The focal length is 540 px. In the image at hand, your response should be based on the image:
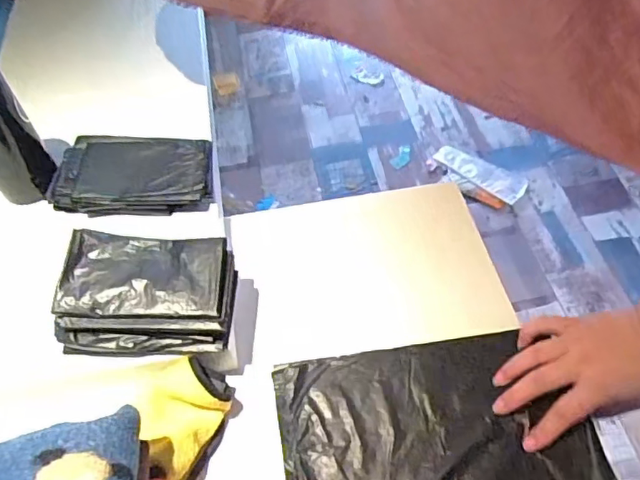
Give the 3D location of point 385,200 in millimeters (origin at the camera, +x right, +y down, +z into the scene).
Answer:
(84, -50, 688)

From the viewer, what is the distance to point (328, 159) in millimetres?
1593

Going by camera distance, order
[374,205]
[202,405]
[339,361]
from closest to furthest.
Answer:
1. [202,405]
2. [339,361]
3. [374,205]

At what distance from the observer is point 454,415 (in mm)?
507

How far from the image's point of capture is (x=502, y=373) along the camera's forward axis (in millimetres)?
516

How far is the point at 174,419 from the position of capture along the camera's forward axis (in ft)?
1.566

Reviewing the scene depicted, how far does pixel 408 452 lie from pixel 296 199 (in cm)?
106.1

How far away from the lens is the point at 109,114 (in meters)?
1.051

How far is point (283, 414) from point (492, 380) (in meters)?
0.205

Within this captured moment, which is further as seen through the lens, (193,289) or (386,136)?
(386,136)

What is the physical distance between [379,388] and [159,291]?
9.04 inches

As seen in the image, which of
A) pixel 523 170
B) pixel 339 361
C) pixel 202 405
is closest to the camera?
pixel 202 405

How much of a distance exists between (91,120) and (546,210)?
1.237 metres

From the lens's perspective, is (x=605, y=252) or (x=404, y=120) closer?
(x=605, y=252)

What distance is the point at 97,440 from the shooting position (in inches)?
14.02

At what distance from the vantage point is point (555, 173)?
1.626 metres

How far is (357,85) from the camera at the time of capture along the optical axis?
1808 mm

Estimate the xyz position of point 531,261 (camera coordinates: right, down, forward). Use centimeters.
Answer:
(58.1, 6.0, 147.4)

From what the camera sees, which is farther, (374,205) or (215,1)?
(374,205)

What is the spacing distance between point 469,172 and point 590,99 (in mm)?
919

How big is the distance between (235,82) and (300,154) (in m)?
0.344

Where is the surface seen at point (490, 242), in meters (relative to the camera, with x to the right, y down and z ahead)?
(0.484, 0.007, 1.522)

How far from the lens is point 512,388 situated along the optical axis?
499 mm
